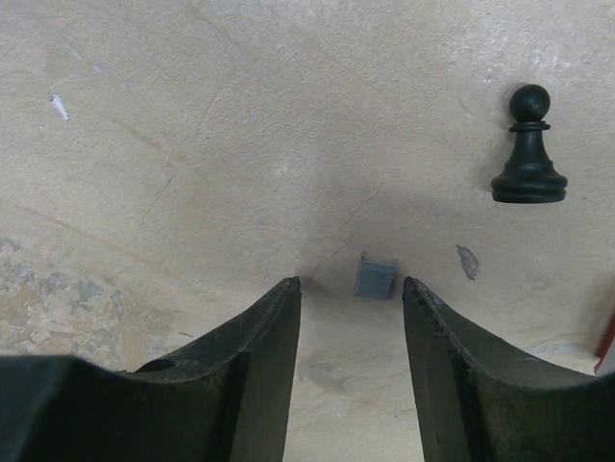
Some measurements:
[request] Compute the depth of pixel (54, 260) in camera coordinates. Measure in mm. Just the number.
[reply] 174
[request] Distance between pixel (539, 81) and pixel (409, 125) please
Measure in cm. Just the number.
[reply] 3.9
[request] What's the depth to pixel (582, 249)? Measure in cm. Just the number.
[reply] 13.1
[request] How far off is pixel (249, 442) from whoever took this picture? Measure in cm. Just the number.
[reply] 7.8
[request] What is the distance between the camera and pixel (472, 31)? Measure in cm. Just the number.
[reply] 11.3
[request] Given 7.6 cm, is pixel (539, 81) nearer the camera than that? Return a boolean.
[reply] False
